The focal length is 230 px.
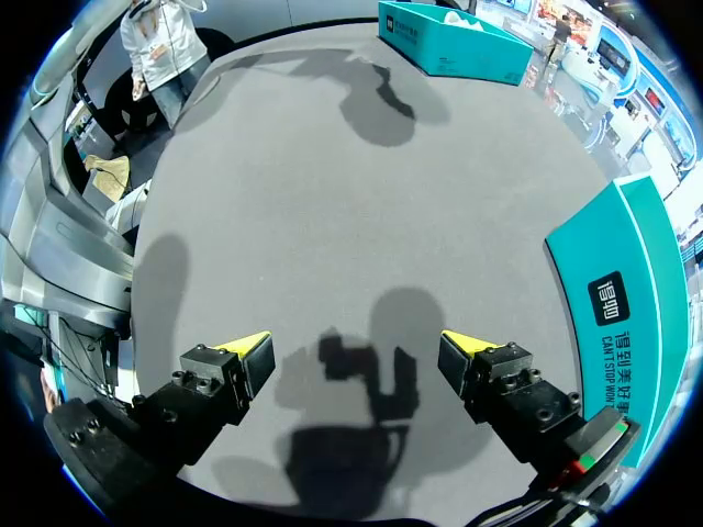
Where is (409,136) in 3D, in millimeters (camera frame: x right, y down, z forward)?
(77, -171, 306)

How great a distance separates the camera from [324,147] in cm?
30.3

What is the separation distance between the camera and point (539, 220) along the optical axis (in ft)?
0.814

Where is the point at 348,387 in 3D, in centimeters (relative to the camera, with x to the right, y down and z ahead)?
(-0.7, 12.7, 19.4)

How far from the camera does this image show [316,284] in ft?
0.764

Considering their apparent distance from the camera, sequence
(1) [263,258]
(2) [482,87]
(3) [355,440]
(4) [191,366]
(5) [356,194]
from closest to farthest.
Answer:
(4) [191,366], (3) [355,440], (1) [263,258], (5) [356,194], (2) [482,87]

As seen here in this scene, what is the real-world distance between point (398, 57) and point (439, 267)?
54.7 cm

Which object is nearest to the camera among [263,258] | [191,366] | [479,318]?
[191,366]

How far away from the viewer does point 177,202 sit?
0.943ft

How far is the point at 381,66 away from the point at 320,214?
42.0 cm

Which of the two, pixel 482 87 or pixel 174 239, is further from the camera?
pixel 482 87

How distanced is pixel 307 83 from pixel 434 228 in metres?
0.399

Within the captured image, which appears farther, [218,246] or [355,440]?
[218,246]

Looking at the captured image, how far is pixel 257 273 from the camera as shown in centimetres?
24.0

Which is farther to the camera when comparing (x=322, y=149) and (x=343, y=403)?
(x=322, y=149)

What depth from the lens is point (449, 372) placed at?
0.093 m

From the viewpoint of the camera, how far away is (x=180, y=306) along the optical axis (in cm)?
22.7

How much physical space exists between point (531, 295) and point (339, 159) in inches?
11.69

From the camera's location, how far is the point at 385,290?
8.97 inches

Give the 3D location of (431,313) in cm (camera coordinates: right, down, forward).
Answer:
(7.4, 6.0, 21.7)

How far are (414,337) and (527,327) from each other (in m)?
0.138

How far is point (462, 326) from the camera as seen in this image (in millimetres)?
209

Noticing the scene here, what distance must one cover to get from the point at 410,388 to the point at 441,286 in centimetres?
10.7
